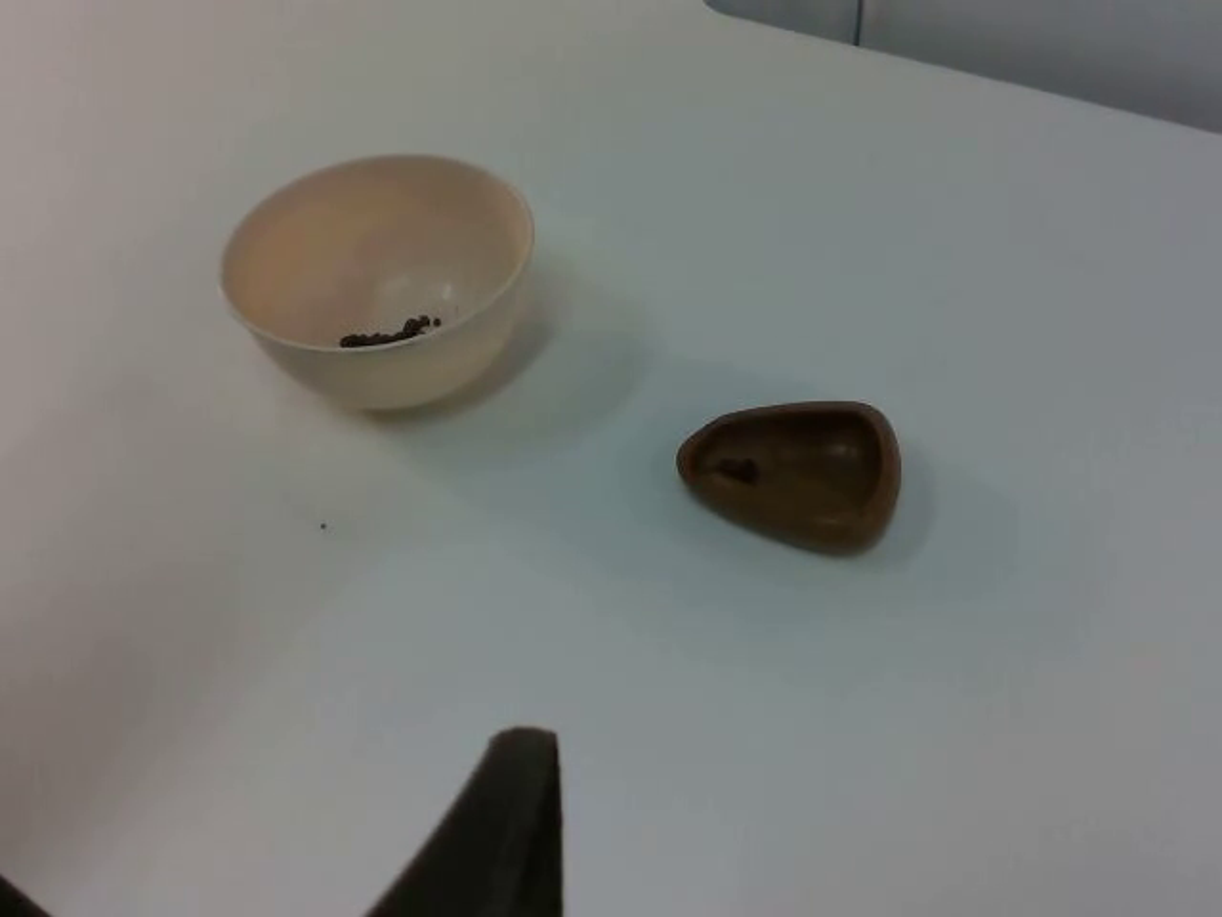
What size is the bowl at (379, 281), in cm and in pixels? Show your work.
Real span ≈ 14.0 cm
Edge pixels: (222, 283), (531, 283)
Span in pixels = 531 − 222 = 309 px
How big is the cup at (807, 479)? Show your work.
Real span ≈ 9.3 cm
Edge pixels: (680, 479), (900, 479)
Span in pixels = 900 − 680 = 220 px
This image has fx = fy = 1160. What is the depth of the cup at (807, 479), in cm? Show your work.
Depth = focal length × real span / span in pixels = 1160 × 9.3 / 220 = 49.0 cm
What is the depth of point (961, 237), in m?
0.63
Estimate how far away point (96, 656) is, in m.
0.48
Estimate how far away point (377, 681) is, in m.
0.47
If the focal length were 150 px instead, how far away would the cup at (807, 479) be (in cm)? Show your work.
Depth = focal length × real span / span in pixels = 150 × 9.3 / 220 = 6.3 cm
